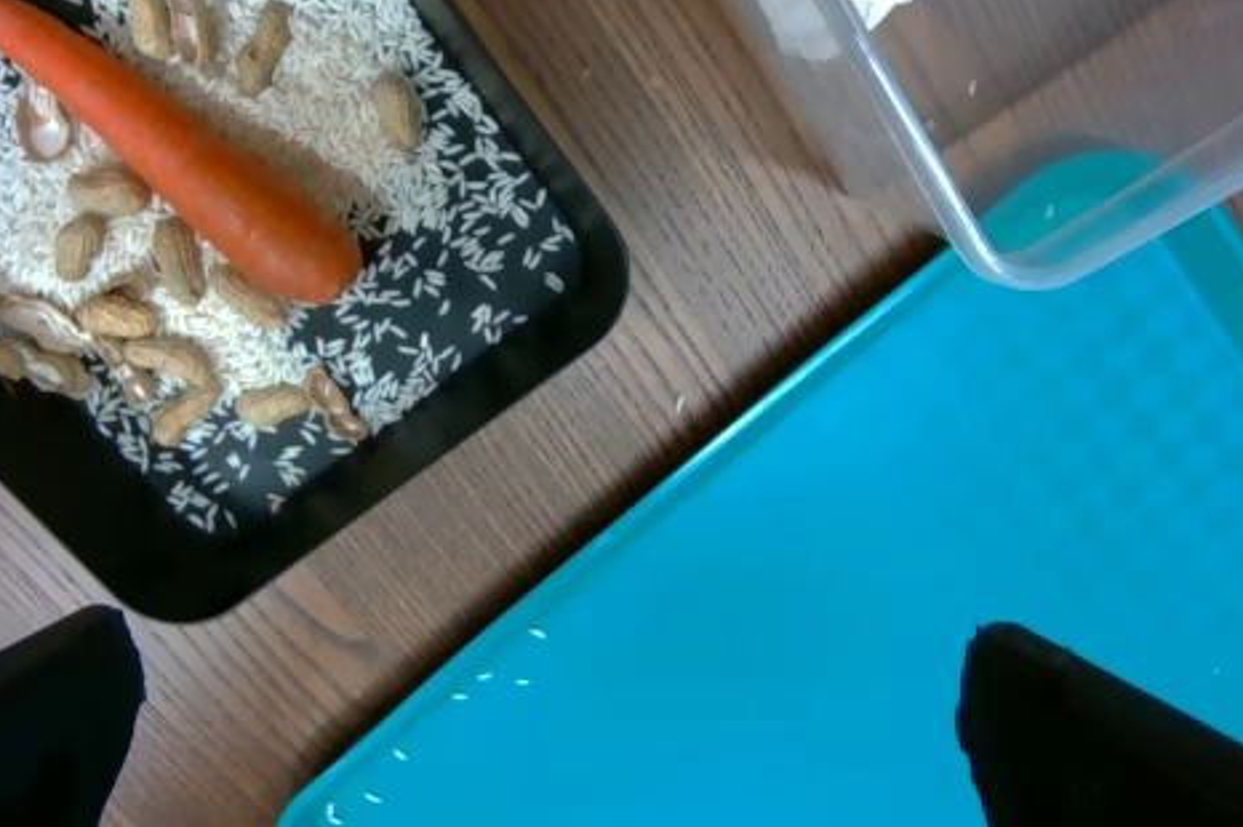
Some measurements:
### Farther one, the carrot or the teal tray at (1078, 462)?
the teal tray

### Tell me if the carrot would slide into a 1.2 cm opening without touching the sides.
no

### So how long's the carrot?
12.3 cm

